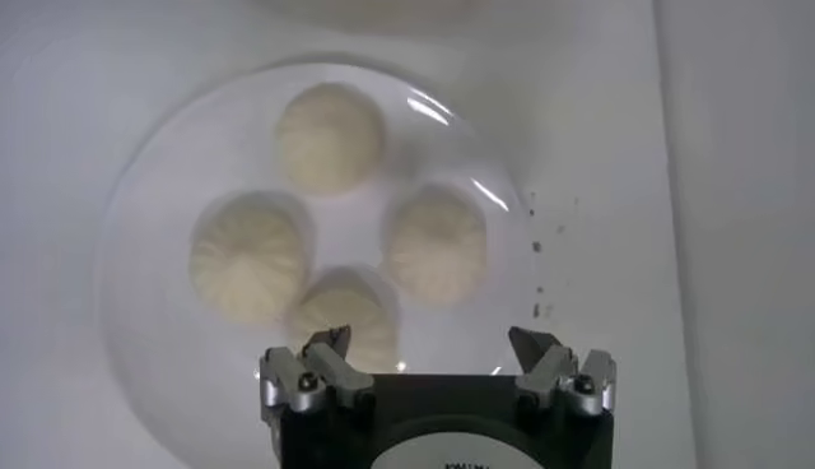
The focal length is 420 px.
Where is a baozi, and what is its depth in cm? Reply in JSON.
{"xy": [436, 246], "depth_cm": 34.2}
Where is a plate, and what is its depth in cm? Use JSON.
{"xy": [159, 338], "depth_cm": 28.9}
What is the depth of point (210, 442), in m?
0.292
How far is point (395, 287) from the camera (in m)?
0.335
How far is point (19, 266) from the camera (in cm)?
28.6
